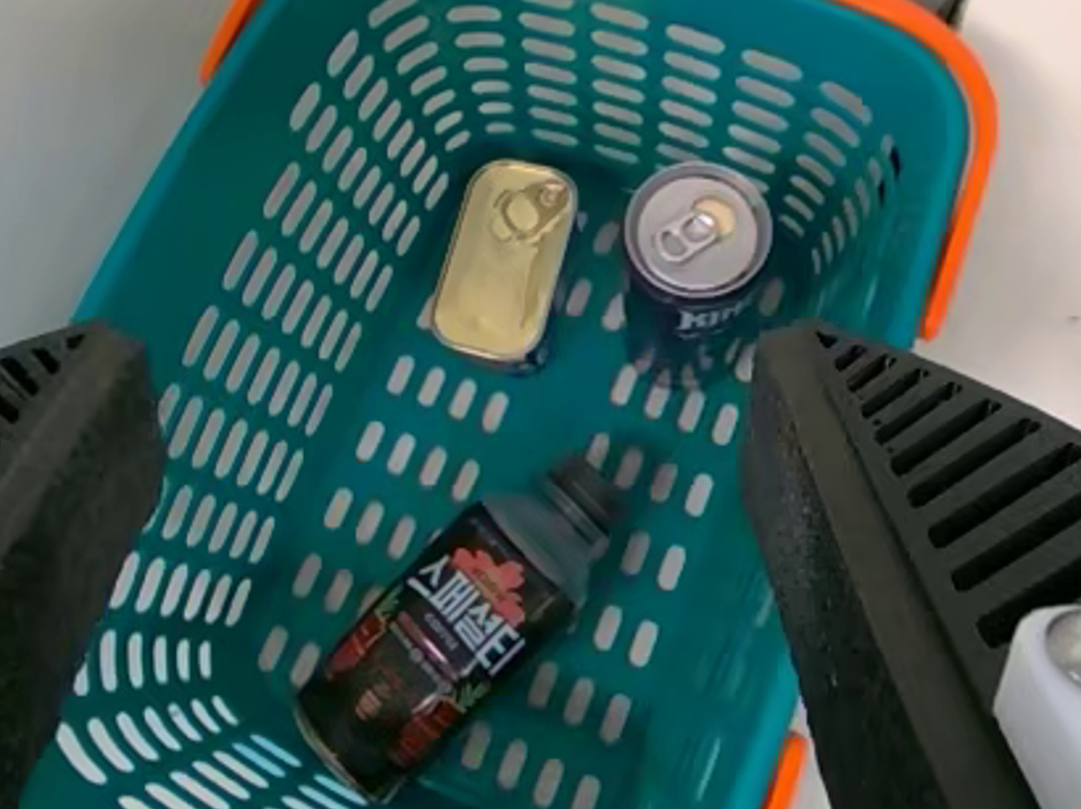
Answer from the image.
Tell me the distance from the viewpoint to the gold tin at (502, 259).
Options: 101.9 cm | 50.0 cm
50.0 cm
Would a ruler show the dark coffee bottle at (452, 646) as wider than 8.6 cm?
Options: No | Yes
No
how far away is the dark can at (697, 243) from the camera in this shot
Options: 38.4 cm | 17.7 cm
38.4 cm
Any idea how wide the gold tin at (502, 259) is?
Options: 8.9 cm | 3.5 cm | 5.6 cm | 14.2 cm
5.6 cm
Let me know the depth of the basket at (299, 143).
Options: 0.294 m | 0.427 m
0.427 m
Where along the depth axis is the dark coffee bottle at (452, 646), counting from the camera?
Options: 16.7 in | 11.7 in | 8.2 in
16.7 in
